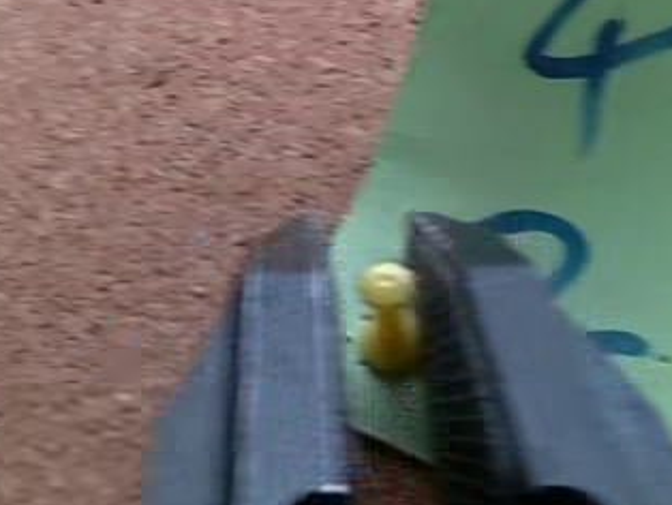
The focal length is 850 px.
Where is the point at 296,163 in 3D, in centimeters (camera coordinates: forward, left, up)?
(11.8, 0.6, 1.3)

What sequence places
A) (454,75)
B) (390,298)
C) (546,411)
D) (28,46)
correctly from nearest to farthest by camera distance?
1. (546,411)
2. (390,298)
3. (454,75)
4. (28,46)

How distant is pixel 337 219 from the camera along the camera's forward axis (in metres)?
0.113

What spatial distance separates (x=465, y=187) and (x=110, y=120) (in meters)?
0.053

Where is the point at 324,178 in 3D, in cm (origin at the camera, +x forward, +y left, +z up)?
(11.6, 0.2, 1.0)

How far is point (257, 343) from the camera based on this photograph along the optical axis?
0.070 meters

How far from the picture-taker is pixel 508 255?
0.088 metres

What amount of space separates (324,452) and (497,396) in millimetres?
15

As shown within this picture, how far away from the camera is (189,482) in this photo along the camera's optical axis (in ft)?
0.204

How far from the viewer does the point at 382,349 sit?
9.7cm

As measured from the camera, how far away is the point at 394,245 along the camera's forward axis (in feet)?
0.359

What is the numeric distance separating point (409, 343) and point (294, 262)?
0.070 ft

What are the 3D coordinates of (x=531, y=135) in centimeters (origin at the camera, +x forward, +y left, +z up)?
(11.1, -2.5, 1.5)

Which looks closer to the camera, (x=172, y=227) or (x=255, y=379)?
(x=255, y=379)

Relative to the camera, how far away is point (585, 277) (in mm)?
105

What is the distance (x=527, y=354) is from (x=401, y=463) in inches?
1.04

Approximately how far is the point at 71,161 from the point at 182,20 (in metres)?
0.033

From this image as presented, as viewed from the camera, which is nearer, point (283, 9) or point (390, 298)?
point (390, 298)

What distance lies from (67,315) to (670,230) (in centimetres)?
7.6

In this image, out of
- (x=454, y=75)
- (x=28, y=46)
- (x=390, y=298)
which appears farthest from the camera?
(x=28, y=46)

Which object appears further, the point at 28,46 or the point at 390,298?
the point at 28,46

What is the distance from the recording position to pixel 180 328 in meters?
0.104

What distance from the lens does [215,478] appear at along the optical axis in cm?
6.2
